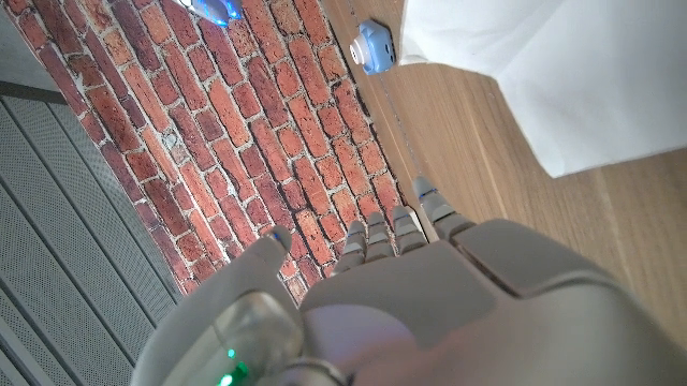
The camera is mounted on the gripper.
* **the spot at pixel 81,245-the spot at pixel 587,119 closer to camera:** spot at pixel 587,119
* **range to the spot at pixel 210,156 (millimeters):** 754
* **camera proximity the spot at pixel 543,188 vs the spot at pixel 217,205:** spot at pixel 543,188
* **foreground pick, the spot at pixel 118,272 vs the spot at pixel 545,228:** spot at pixel 545,228
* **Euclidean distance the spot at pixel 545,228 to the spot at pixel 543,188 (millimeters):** 39
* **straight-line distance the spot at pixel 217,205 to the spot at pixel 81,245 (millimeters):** 1061
